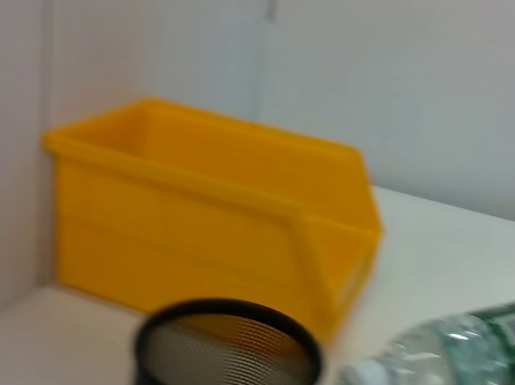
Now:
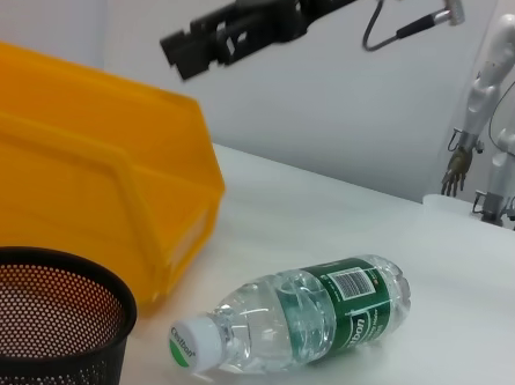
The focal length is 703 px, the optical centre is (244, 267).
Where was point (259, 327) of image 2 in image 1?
[426, 372]
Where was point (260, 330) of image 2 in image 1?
[427, 374]
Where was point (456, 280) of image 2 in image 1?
out of view
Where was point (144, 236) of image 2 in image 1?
[313, 282]
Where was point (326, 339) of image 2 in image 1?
out of view
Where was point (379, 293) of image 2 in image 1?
out of view
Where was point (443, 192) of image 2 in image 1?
out of view
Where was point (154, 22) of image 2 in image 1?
[305, 69]
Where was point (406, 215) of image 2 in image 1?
out of view
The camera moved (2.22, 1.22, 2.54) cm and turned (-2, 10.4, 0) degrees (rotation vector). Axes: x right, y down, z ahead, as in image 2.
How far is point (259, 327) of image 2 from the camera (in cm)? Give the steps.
Match in image 1: (426, 372)
Lens distortion: small
Without the rotation = (426, 372) rotated by (2, -10.4, 0) degrees = (294, 344)
Shift in x = 294 − 259 = 35 px
Pixels from centre = 294 − 244 = 50 px
Depth = (focal length × move right − pixels from centre × move ahead) ÷ shift = (703 × 2.22 − 50 × 2.54) ÷ 35 = (1560.66 − 127) ÷ 35 = 1433.66 ÷ 35 = 41.0 cm
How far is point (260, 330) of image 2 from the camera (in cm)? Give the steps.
Match in image 1: (427, 374)
Lens distortion: small
Without the rotation = (427, 374) rotated by (2, -10.4, 0) degrees = (295, 346)
Shift in x = 295 − 260 = 35 px
Pixels from centre = 295 − 244 = 51 px
Depth = (focal length × move right − pixels from centre × move ahead) ÷ shift = (703 × 2.22 − 51 × 2.54) ÷ 35 = (1560.66 − 129.54) ÷ 35 = 1431.12 ÷ 35 = 40.9 cm
